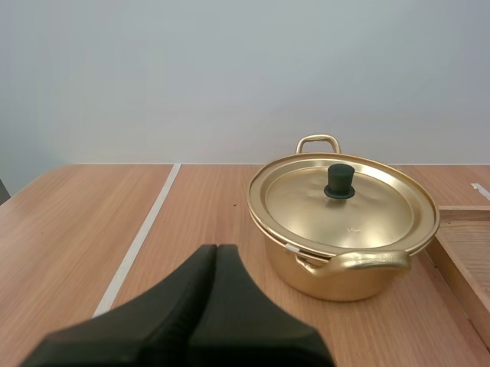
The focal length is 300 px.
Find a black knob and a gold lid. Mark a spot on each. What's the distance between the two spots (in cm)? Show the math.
Black knob: at (339, 187), depth ≈ 26.7 cm
Gold lid: at (390, 213), depth ≈ 25.6 cm
Offset in the image plane ≈ 4.7 cm
Depth offset = 26.7 − 25.6 = 1.1 cm
Straight-line distance = √(offset in the image plane² + depth offset²) = √(4.7² + 1.1²) = 4.8 cm
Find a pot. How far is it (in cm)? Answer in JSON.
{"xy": [342, 219], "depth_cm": 24.7}
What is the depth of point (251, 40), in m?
0.40
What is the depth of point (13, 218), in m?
0.38
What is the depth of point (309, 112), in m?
0.45
